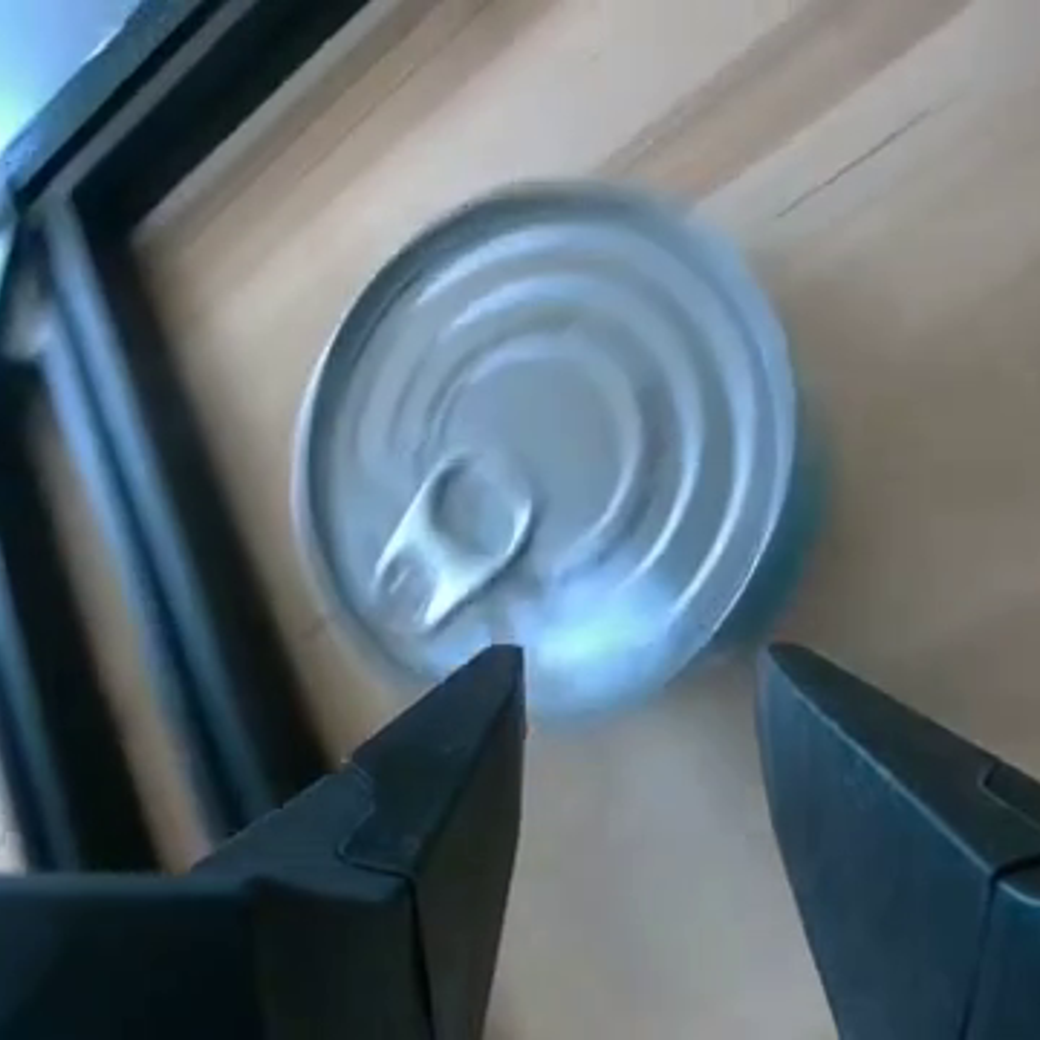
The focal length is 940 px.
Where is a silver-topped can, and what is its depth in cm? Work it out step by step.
Location: (547, 434)
Edges: (547, 183), (547, 712)
Size in pixels = 712 - 183 = 529 px
Physical size ≈ 8.1 cm
Distance from the camera = focal length * physical size / size in pixels = 940 * 8.1 / 529 = 14.4 cm
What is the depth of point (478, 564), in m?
0.142
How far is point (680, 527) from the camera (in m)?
0.129
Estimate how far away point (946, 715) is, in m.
0.143
